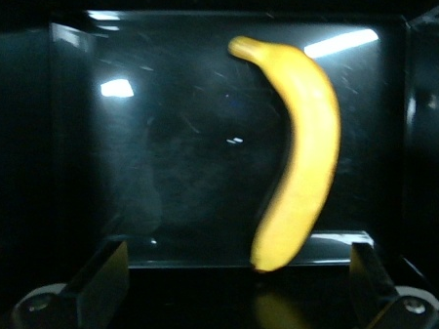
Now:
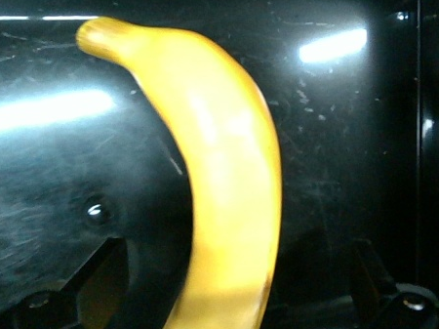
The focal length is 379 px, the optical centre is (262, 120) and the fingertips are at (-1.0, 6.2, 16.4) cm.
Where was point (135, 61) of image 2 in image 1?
[264, 61]
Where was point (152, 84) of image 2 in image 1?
[274, 73]
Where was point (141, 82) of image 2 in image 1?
[267, 71]
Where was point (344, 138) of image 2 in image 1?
[367, 103]
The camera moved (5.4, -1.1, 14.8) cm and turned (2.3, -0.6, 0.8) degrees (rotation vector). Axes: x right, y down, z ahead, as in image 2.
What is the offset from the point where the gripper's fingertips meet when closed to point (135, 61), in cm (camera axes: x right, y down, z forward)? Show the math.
Match in image 1: (264, 61)
Lens distortion: small
With the camera's turn undone = (264, 61) rotated by (-2.3, 0.6, -0.8) degrees = (267, 76)
Parallax in x = 267 - 135 = 132 px
Pixels from centre = 267 - 262 = 5 px
Depth = (focal length · move right - pixels from centre · move ahead) / parallax = (379 · 5.4 - 5 · 14.8) / 132 = (2046.6 - 74) / 132 = 1972.6 / 132 = 14.9 cm
Right of the camera = (x - centre x) · depth / focal length = (135 - 262) · 14.9 / 379 = -5.0 cm
Down from the camera = (y - centre y) · depth / focal length = (61 - 120) · 14.9 / 379 = -2.3 cm
Offset = (right, down, depth) - fingertips = (-5.0, -2.3, 14.9) - (-1.0, 6.2, 16.4) = (-4.0, -8.5, -1.5) cm
Between the fingers? no
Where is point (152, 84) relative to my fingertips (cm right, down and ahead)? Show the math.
Match in image 1: (274, 73)
Lens distortion: small
With the camera's turn undone = (274, 73) rotated by (-2.3, 0.6, -0.8) degrees = (277, 88)
Parallax in x = 277 - 152 = 125 px
Pixels from centre = 277 - 262 = 15 px
Depth = (focal length · move right - pixels from centre · move ahead) / parallax = (379 · 5.4 - 15 · 14.8) / 125 = (2046.6 - 222) / 125 = 1824.6 / 125 = 14.6 cm
Right of the camera = (x - centre x) · depth / focal length = (152 - 262) · 14.6 / 379 = -4.2 cm
Down from the camera = (y - centre y) · depth / focal length = (84 - 120) · 14.6 / 379 = -1.4 cm
Offset = (right, down, depth) - fingertips = (-4.2, -1.4, 14.6) - (-1.0, 6.2, 16.4) = (-3.2, -7.6, -1.8) cm
Between the fingers? no
